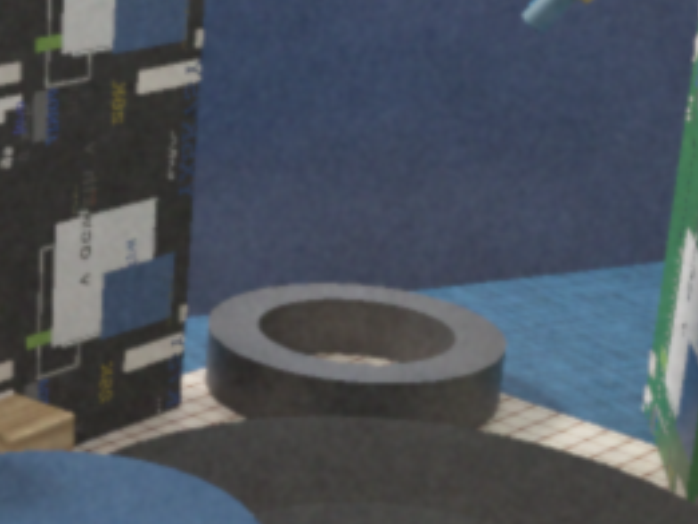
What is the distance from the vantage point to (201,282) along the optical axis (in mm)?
1072

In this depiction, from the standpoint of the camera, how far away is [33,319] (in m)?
0.689

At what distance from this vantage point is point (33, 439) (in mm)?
659

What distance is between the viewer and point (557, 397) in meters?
0.820

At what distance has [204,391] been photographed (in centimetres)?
78.8

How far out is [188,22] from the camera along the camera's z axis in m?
0.719
